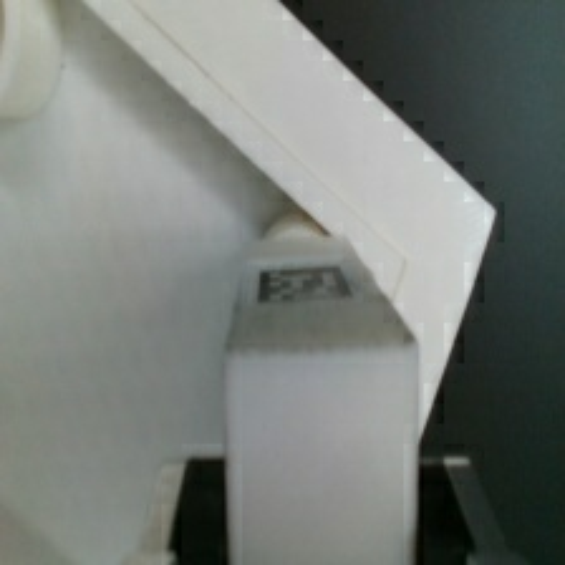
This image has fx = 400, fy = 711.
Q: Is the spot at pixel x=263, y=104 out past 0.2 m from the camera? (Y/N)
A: N
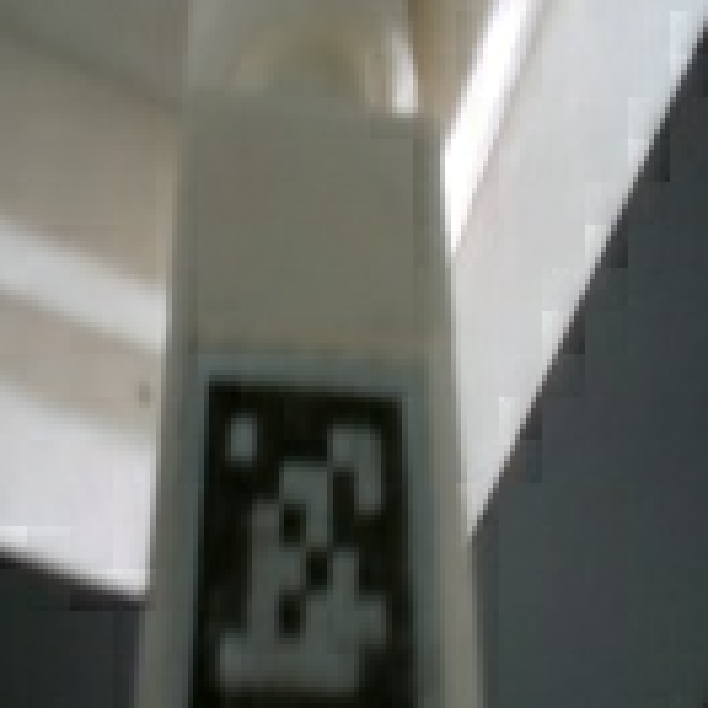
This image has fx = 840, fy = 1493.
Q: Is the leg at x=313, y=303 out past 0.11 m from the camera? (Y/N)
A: N
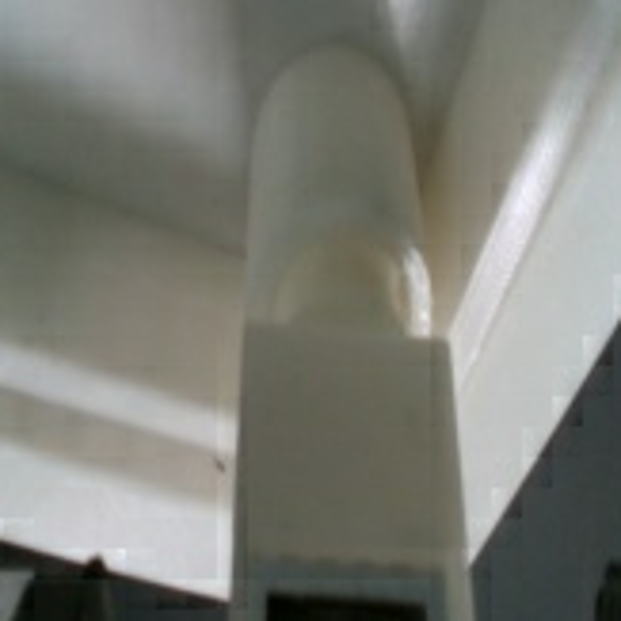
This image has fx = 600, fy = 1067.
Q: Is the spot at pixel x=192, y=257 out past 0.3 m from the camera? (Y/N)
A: N
